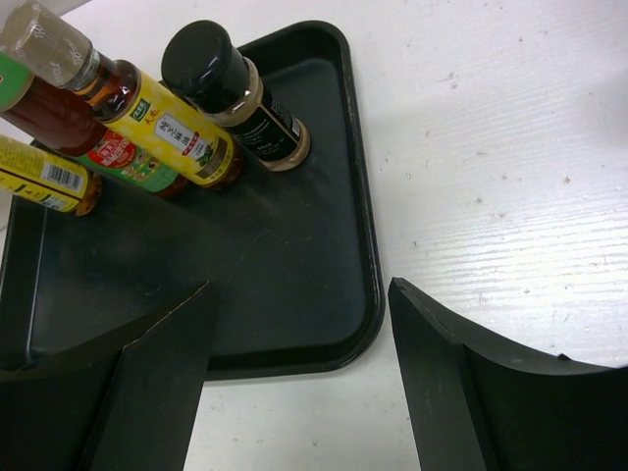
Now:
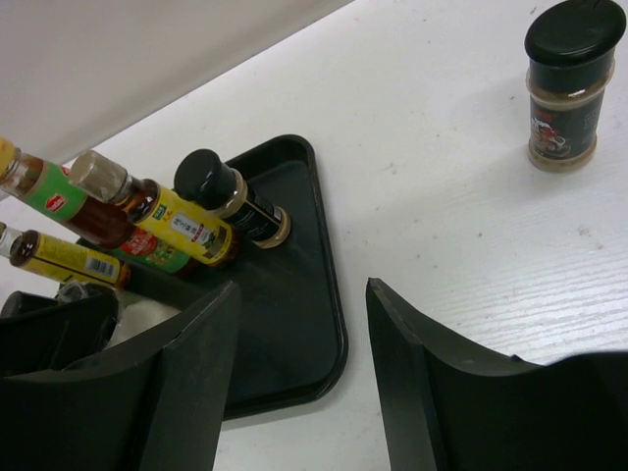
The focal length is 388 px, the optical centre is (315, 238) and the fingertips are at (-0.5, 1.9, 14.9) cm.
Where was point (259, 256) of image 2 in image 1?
[267, 180]
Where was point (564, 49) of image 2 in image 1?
out of view
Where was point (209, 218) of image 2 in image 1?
[206, 125]
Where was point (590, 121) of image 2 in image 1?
out of view
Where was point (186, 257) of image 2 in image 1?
[174, 174]
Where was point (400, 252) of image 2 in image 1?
[455, 193]
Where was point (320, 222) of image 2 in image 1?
[353, 145]
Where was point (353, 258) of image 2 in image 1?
[391, 194]
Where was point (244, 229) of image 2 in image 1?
[254, 143]
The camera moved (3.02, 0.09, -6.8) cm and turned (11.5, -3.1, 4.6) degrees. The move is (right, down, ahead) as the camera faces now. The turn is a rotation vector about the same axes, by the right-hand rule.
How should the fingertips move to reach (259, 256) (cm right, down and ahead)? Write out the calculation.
In image 1: (267, 180)
Lens distortion: small
Corrected for the turn = (267, 180) rotated by (-11.5, 3.1, -4.6) degrees = (287, 261)
Disparity in x = 287 - 259 = 28 px
Pixels from centre = 287 - 315 = -28 px
Depth = (focal length * move right - pixels from centre * move ahead) / disparity = (388 * 3.02 - (-28) * (-6.8)) / 28 = (1171.76 - 190.4) / 28 = 981.36 / 28 = 35.0 cm
Right of the camera = (x - centre x) * depth / focal length = (259 - 315) * 35.0 / 388 = -5.1 cm
Down from the camera = (y - centre y) * depth / focal length = (256 - 238) * 35.0 / 388 = 1.6 cm
From the fingertips = (right, down, depth) - fingertips = (-5.1, 1.6, 35.0) - (-0.5, 1.9, 14.9) = (-4.6, -0.3, 20.1) cm
Between the fingers? no
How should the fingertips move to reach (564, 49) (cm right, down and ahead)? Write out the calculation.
In image 1: out of view, so can't triangulate
Depth by eye ~ 18.1 cm
Right of the camera ~ 11.8 cm
Down from the camera ~ -9.0 cm
From the fingertips = (right, down, depth) - fingertips = (11.8, -9.0, 18.1) - (-0.5, 1.9, 14.9) = (12.3, -10.9, 3.2) cm
Between the fingers? no
